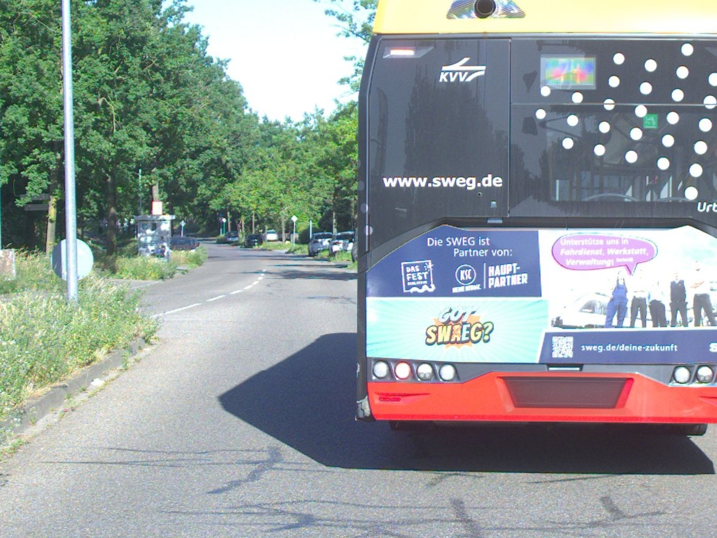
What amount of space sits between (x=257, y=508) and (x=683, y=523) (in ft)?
7.72

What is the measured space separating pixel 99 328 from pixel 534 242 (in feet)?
32.1

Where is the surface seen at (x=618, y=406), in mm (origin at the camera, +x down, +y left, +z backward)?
(806, -1535, -10620)

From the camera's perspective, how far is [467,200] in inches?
419

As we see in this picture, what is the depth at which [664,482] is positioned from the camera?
37.3 ft

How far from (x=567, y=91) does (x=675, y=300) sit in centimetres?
136

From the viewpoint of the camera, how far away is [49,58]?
5554 centimetres

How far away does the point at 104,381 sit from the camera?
18065mm

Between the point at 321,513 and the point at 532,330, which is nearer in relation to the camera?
the point at 321,513

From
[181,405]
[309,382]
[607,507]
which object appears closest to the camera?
[607,507]

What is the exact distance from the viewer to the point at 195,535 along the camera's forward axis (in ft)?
30.1

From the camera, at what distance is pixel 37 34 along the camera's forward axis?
54997 mm

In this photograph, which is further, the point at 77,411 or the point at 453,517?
the point at 77,411

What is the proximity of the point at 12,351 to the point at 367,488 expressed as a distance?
408cm

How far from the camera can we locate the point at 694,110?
10.5 m

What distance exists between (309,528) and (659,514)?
202 cm

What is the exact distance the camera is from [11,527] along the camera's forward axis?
935 centimetres

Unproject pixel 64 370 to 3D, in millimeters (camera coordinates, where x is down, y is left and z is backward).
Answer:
(886, 2596, -15953)

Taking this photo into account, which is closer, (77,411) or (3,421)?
(3,421)

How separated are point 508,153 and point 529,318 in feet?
3.17

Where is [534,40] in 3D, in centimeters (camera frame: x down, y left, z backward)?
(-132, -103, -1049)

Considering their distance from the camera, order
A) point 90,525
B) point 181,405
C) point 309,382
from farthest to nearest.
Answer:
1. point 309,382
2. point 181,405
3. point 90,525

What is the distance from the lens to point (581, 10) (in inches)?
416
